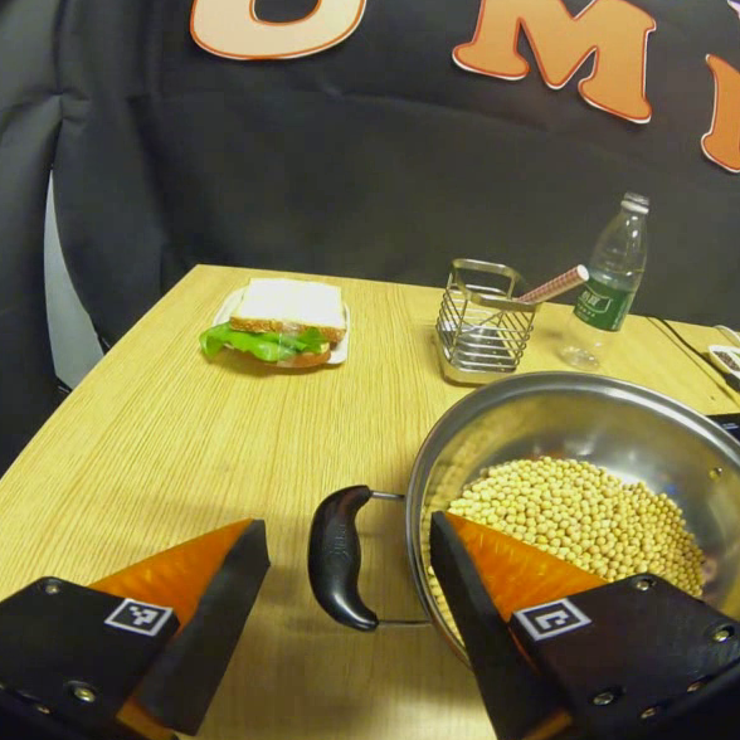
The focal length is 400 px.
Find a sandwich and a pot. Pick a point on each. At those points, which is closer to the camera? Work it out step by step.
Sandwich: at (286, 321), depth ≈ 34.0 cm
Pot: at (560, 413), depth ≈ 24.3 cm
Comparison: 24.3 < 34.0
Closer to the camera: pot
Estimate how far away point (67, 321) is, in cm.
61.5
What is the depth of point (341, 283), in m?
0.549
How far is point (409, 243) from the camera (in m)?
0.633
